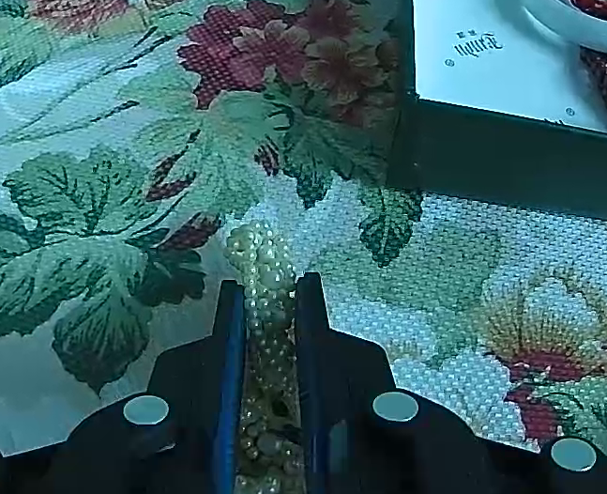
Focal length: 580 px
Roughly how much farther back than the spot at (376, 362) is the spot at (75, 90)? 7.4 cm
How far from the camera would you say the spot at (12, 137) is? 15.9 cm
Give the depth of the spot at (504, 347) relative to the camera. 13.6 cm
